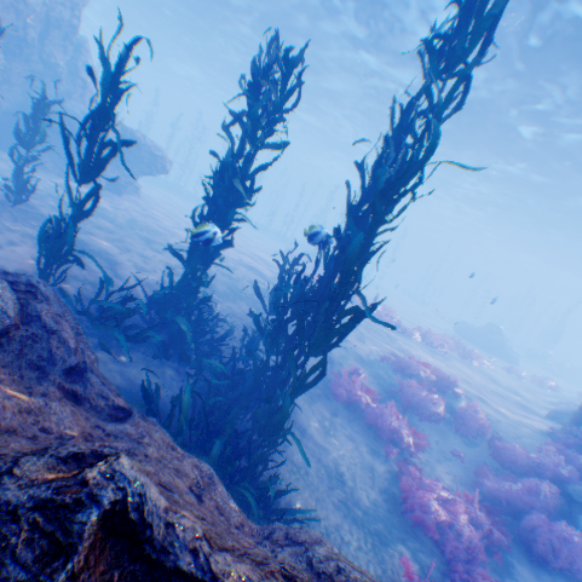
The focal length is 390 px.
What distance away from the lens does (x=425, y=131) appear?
5219 millimetres

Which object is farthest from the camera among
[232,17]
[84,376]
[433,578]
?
[232,17]

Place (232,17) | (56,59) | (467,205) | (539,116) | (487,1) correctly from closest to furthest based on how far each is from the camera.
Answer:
(487,1)
(56,59)
(539,116)
(232,17)
(467,205)

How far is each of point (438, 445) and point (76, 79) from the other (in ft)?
69.7

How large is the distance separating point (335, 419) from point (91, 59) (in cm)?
2055

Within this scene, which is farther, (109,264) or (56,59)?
(56,59)

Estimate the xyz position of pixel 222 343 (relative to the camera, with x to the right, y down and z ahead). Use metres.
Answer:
(-1.63, 1.25, 9.07)

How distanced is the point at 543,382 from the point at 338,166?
4533cm

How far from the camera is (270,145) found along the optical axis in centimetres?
672

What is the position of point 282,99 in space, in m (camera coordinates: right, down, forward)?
(-0.14, -3.13, 6.62)

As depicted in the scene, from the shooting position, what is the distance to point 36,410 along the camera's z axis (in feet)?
9.44

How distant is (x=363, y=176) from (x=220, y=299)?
19.8 feet

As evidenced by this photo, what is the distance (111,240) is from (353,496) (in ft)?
29.0

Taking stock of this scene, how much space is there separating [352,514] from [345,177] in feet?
213

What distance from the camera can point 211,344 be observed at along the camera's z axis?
829cm

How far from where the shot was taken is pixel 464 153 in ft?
101

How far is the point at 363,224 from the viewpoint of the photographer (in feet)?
21.2

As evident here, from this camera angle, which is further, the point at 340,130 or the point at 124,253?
the point at 340,130

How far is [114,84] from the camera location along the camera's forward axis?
5.79 meters

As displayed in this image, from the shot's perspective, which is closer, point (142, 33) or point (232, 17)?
point (232, 17)

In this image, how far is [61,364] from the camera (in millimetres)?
3586

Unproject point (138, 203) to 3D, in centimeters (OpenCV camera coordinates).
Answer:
(-753, -424, 1929)

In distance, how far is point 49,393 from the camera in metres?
3.19
